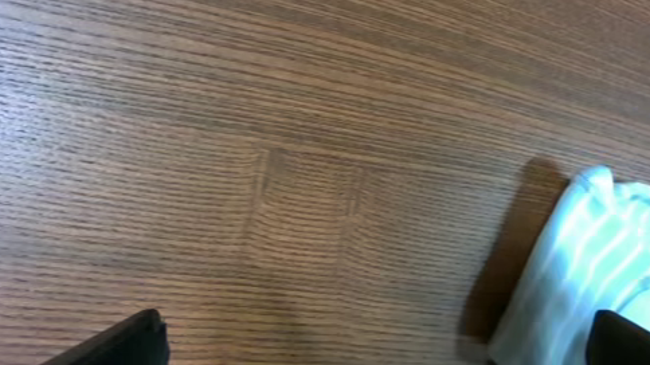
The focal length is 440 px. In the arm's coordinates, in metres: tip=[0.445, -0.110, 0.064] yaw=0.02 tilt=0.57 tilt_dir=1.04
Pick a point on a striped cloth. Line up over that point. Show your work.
Striped cloth: pixel (631, 256)
Going straight down, the gripper lands at: (315, 269)
Gap right in the image: about 0.127 m
Gap up in the image: about 0.004 m
Image right, in the arm's axes = (cos(yaw), sin(yaw)) = (cos(0.02), sin(0.02)) = (1.000, 0.020)
Image up, in the arm's axes = (-sin(yaw), cos(yaw)) = (-0.020, 1.000)
Move = gap right * image right + gap up * image up = 0.127 * (1.000, 0.020) + 0.004 * (-0.020, 1.000) = (0.127, 0.007) m
Goal = tip + move = (0.445, -0.110) + (0.127, 0.007) = (0.572, -0.103) m
Distance to move = sqrt(0.127^2 + 0.007^2) = 0.127 m
Lined up to begin with (within 0.02 m)? 0.127 >= 0.02, so no
